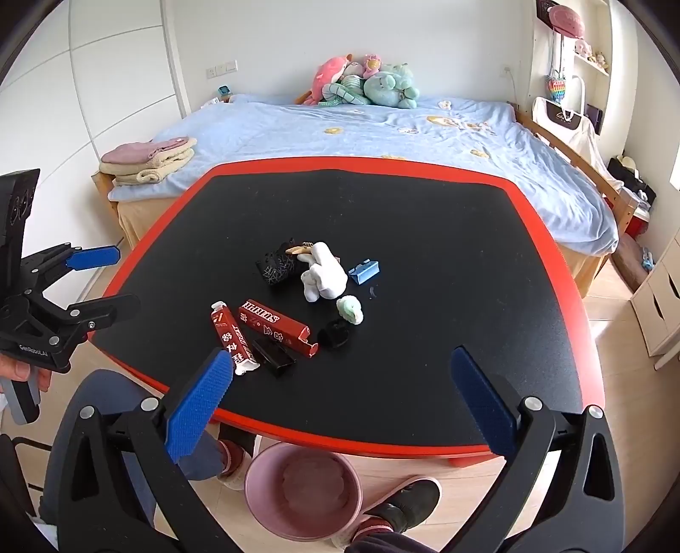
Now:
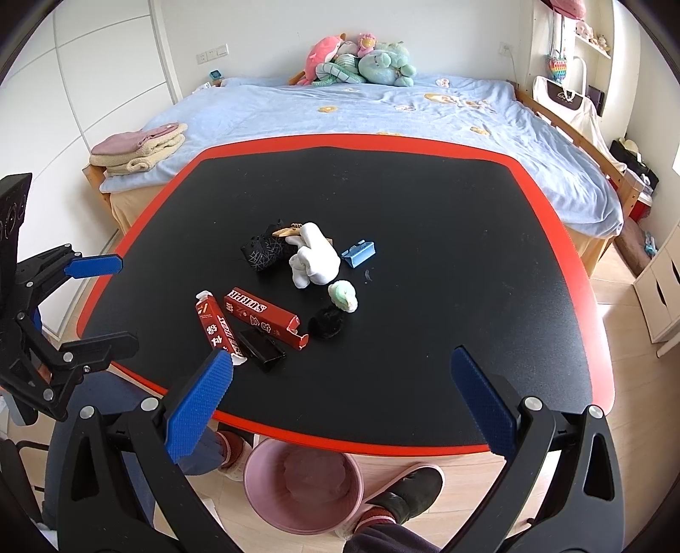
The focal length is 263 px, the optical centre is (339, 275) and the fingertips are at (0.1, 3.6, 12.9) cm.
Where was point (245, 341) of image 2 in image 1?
[259, 348]
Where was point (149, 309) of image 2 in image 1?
[163, 317]
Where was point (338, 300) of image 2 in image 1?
[346, 313]
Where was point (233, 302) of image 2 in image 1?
[247, 313]
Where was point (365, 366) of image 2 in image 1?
[370, 373]
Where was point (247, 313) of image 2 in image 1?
[260, 323]
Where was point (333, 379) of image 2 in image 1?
[340, 384]
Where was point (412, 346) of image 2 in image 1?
[412, 356]
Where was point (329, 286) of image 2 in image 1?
[337, 300]
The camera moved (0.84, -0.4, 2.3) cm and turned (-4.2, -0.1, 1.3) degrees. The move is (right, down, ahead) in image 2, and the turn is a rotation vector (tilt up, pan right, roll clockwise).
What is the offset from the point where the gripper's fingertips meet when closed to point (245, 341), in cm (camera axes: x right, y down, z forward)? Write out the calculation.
Same point in image 1: (259, 348)
Lens distortion: too large to triangulate
Depth by eye: about 21.0 cm
Right of the camera: about -8.1 cm
Down from the camera: about 5.7 cm
From the fingertips = (right, down, depth) - fingertips = (-8.1, 5.7, 21.0) - (0.1, 3.6, 12.9) = (-8.2, 2.1, 8.1) cm
Between the fingers? no
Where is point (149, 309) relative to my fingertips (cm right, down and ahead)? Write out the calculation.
Same point in image 1: (163, 317)
Lens distortion: too large to triangulate
Depth by eye: about 25.5 cm
Right of the camera: about -23.0 cm
Down from the camera: about 4.2 cm
From the fingertips = (right, down, depth) - fingertips = (-23.0, 4.2, 25.5) - (0.1, 3.6, 12.9) = (-23.1, 0.6, 12.6) cm
Between the fingers? no
